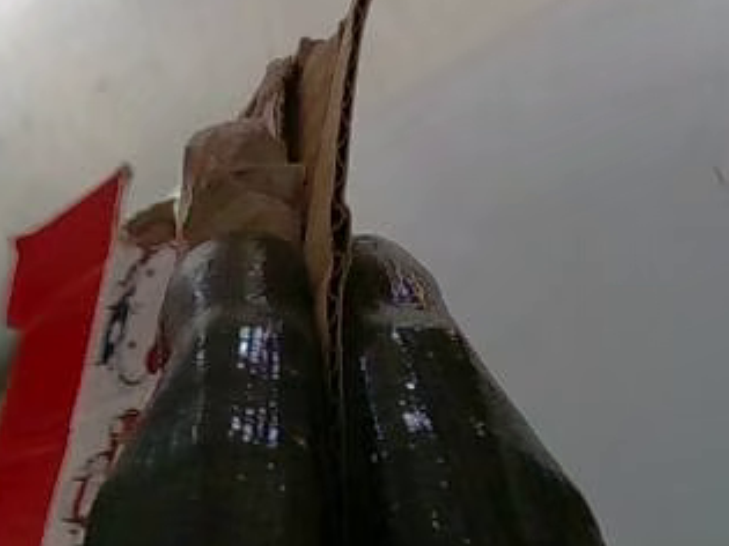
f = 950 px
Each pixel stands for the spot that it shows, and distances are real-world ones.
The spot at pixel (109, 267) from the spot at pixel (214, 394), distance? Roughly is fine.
I get 12 cm.
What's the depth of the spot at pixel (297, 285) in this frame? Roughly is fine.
Roughly 8 cm.
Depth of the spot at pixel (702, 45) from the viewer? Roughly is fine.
Roughly 42 cm.
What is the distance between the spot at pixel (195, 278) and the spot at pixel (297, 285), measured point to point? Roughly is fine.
About 1 cm, straight-line.
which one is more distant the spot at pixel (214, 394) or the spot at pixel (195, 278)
The spot at pixel (195, 278) is further away.
